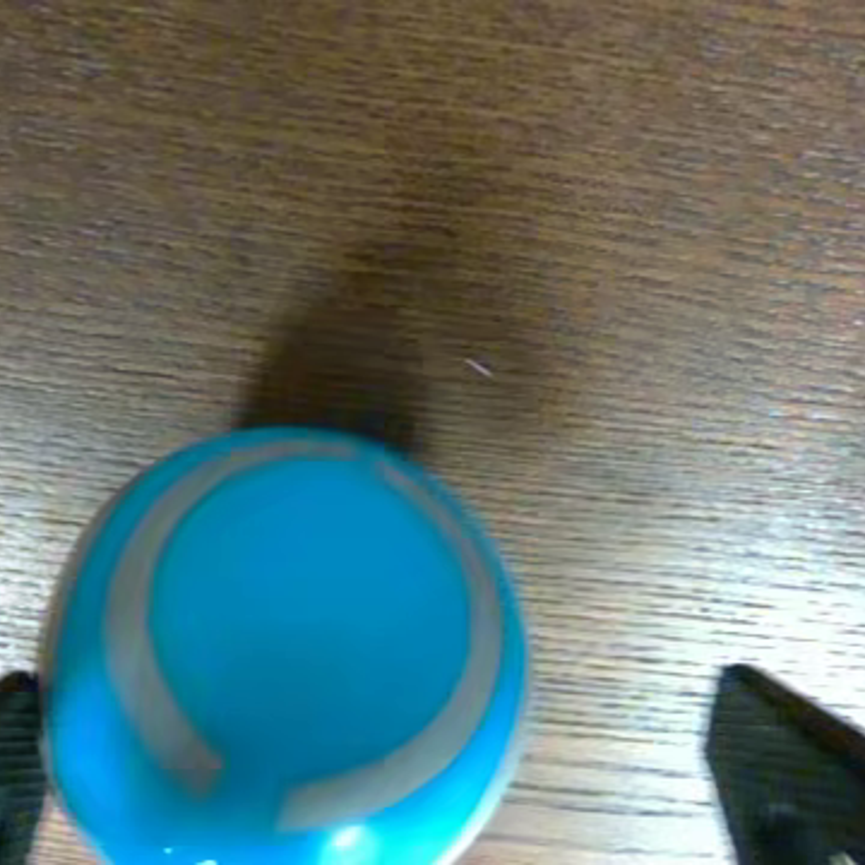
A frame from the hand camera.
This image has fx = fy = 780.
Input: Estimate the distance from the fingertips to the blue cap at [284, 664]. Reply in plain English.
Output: The Euclidean distance from the gripper fingertips to the blue cap at [284, 664] is 23 millimeters.
